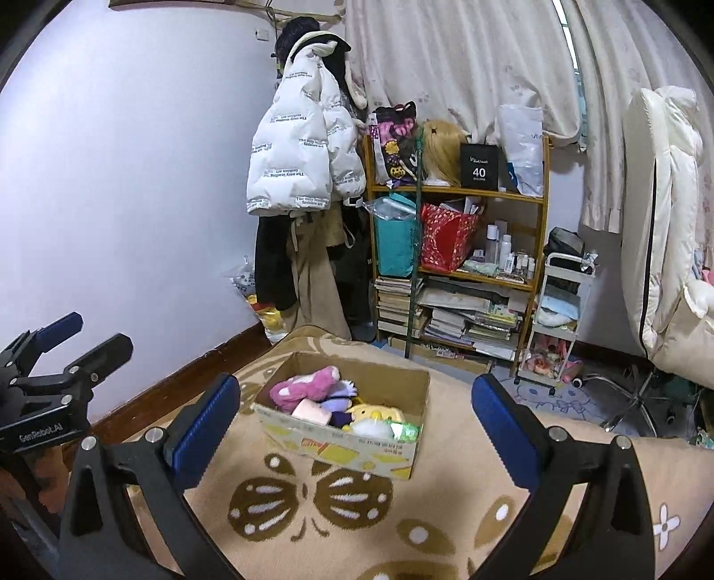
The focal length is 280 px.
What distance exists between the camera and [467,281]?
1.057 meters

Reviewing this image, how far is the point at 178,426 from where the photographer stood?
2.66 inches

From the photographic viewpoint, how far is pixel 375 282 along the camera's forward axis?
3.933 ft

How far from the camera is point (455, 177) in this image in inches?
36.57

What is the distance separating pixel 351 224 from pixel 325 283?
30.4 centimetres

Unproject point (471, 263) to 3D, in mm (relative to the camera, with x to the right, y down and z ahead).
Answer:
(458, -131, 1027)

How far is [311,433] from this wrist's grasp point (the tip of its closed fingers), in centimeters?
26.9

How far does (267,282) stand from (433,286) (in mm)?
716

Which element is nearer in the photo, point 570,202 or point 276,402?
point 276,402

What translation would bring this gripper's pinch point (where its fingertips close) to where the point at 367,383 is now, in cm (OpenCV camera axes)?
(1.7, 11.5, 33.2)

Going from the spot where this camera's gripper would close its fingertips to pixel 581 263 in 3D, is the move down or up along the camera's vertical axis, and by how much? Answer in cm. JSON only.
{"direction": "up", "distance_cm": 14.5}

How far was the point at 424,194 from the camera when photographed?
0.982 meters

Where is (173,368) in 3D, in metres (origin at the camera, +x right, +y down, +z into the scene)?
(-0.902, 0.357, 1.109)

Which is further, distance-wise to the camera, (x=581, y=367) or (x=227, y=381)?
(x=581, y=367)

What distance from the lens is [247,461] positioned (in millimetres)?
377

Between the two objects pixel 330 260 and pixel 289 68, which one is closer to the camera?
pixel 289 68

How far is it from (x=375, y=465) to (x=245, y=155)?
53.89 inches

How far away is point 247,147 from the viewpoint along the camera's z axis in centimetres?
115.1

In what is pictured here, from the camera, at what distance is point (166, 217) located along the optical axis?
0.948 metres

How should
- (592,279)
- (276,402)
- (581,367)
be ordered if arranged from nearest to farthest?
(276,402) < (592,279) < (581,367)

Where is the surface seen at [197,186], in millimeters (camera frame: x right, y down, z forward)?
(-716, -493, 1023)

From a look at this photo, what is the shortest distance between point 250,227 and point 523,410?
1.398 m

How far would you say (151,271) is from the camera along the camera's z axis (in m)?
0.952

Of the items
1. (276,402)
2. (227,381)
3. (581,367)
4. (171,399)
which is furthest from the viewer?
(171,399)

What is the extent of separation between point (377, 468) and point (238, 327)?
1.236 metres

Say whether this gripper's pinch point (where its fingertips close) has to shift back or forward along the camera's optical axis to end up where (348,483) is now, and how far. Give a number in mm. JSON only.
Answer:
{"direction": "forward", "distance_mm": 218}

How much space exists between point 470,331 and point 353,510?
0.957 m
